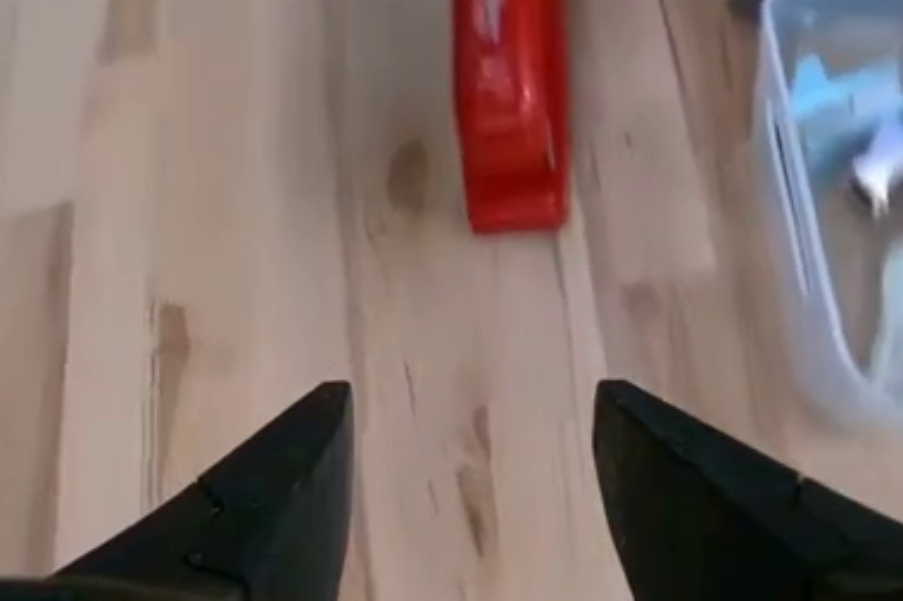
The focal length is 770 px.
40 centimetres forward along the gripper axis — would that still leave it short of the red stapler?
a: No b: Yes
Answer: a
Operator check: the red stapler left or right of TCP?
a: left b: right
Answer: b
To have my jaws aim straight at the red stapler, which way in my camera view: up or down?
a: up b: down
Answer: a
